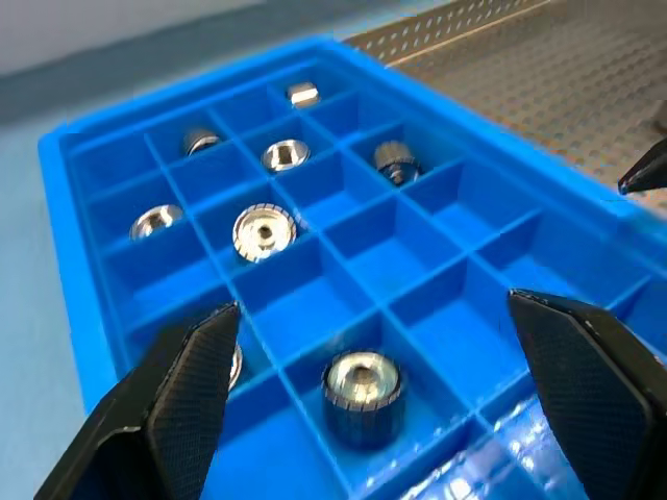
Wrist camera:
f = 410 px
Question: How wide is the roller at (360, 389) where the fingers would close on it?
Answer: Roughly 3.3 centimeters.

